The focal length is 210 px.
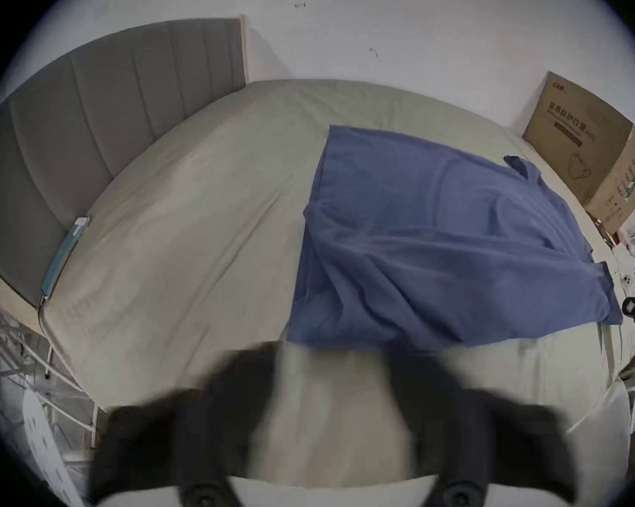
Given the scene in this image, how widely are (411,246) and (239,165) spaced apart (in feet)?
0.822

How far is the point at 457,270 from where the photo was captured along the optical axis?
16.9 cm

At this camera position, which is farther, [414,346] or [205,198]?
[205,198]

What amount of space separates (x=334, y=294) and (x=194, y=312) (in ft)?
0.380

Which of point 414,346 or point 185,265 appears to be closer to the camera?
point 414,346

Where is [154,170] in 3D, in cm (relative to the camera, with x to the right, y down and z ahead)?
(-30.0, -15.2, 29.1)

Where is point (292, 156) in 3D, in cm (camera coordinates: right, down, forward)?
(-3.8, -14.2, 28.4)

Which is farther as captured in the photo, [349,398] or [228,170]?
[228,170]

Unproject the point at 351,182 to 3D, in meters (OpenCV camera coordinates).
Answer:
(0.042, -0.088, 0.247)

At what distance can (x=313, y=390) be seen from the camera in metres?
0.117

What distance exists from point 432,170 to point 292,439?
36.4cm

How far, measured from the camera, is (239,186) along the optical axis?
0.242m

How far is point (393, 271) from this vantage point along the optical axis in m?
0.157

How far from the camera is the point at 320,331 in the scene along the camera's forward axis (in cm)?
14.1

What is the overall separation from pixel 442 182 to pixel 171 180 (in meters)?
0.407

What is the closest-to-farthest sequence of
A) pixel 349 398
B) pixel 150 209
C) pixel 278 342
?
pixel 349 398
pixel 278 342
pixel 150 209

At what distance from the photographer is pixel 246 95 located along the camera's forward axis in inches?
22.42

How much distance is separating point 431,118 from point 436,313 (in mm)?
589

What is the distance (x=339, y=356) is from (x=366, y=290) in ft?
0.175

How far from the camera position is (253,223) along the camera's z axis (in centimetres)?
20.5

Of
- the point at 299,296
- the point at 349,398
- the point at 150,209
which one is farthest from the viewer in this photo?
the point at 150,209

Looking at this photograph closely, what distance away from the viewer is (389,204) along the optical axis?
225 mm

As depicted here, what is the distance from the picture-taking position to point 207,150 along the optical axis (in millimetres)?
310
